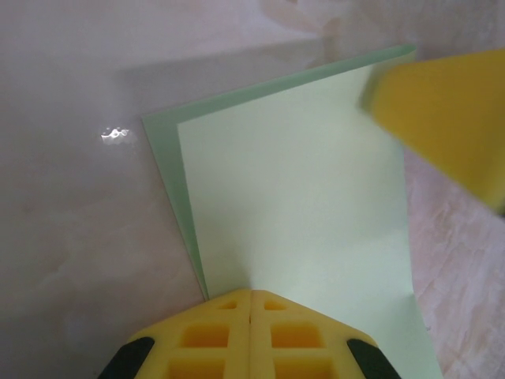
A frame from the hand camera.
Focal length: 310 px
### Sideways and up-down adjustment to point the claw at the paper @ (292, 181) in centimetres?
right by 1.1 cm, up by 3.9 cm

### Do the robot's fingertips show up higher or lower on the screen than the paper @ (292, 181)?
lower

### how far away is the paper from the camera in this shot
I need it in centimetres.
8.1 cm

